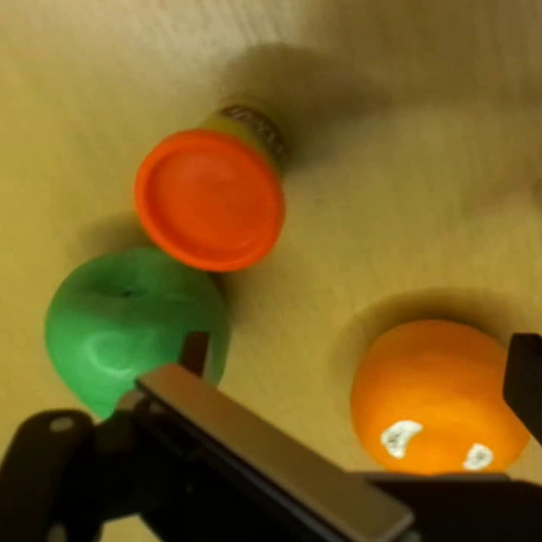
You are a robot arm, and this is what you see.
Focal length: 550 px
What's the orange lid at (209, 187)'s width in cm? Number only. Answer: 5.1
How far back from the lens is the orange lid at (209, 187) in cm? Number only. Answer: 18.1
